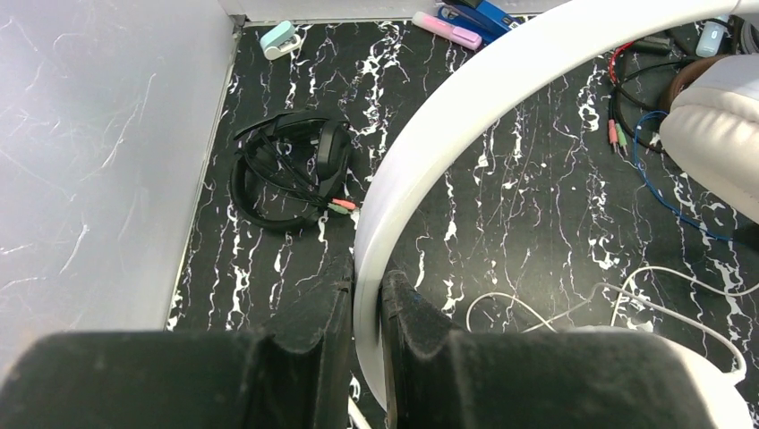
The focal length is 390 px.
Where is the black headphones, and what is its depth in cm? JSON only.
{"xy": [294, 127], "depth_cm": 53.3}
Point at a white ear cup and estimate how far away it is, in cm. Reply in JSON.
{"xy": [710, 125], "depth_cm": 11.1}
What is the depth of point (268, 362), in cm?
4.1
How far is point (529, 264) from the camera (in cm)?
48.6
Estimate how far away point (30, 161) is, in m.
0.381
